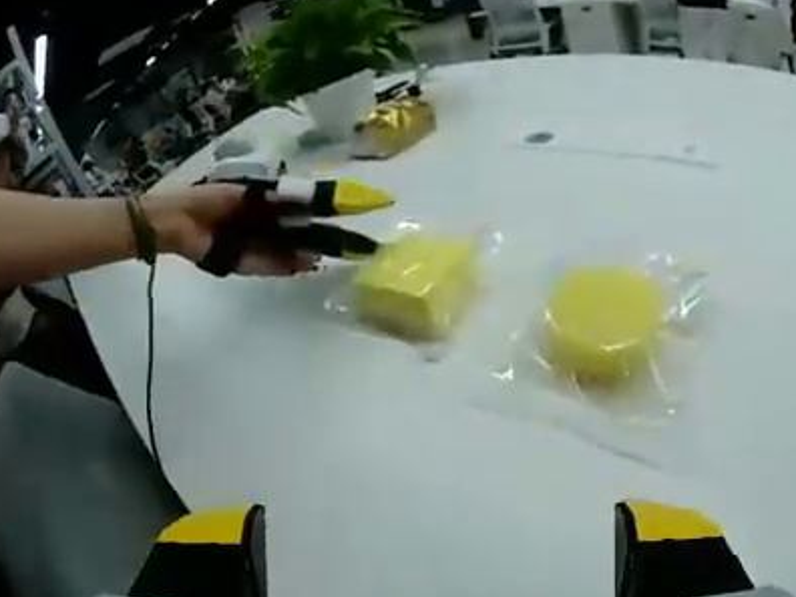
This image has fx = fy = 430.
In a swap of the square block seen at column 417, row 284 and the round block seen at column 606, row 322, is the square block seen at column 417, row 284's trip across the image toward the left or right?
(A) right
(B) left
A
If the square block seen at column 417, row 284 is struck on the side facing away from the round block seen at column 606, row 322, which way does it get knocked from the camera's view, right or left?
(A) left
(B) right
B
